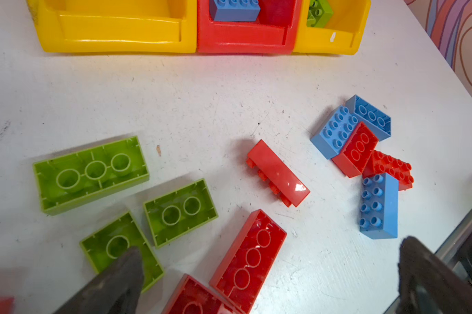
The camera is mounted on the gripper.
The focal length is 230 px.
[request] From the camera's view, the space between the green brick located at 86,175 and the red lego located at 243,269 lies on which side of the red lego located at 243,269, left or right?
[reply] left
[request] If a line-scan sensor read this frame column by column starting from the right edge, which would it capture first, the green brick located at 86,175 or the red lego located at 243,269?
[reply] the red lego
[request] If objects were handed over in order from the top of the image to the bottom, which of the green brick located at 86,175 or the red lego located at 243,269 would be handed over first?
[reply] the green brick
